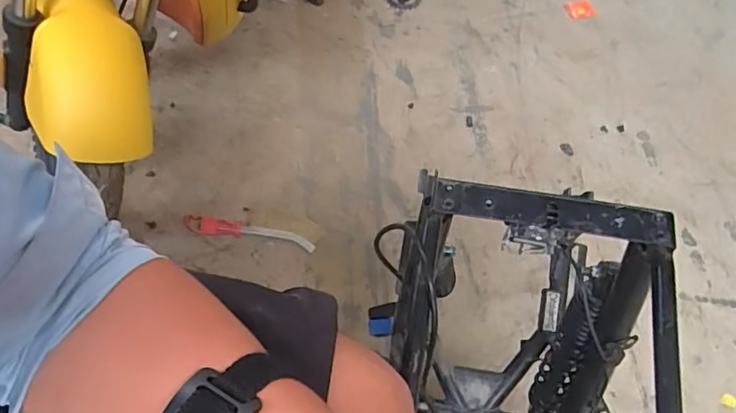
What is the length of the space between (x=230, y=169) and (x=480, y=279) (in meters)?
0.50

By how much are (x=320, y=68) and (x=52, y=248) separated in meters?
0.94

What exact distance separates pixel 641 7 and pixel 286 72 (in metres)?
0.92

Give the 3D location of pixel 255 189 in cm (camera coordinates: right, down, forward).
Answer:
(-20.7, -3.2, 101.2)

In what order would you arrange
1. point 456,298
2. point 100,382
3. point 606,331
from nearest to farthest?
point 100,382
point 606,331
point 456,298

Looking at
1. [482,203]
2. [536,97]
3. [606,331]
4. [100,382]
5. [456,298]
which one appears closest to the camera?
[100,382]

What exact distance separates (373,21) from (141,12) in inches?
23.07

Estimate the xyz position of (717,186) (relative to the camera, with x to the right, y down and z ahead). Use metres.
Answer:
(0.705, -0.040, 1.105)

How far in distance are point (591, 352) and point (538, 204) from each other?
244 mm

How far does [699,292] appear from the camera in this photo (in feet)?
3.24

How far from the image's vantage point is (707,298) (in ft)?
3.22

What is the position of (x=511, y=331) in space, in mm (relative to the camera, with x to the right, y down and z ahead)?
(237, 207, 910)

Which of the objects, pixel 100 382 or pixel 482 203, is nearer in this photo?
pixel 100 382

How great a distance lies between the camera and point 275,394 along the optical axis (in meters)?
0.26

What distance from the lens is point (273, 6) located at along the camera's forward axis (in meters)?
1.21

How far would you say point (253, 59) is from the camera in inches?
45.56

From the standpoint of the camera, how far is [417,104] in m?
1.13

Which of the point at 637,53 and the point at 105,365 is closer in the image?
the point at 105,365

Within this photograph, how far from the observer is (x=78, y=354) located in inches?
10.59

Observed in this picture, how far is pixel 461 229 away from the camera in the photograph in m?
1.02

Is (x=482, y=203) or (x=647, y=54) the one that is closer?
(x=482, y=203)

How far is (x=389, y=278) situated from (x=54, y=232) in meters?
0.71

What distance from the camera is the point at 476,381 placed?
74.0 cm
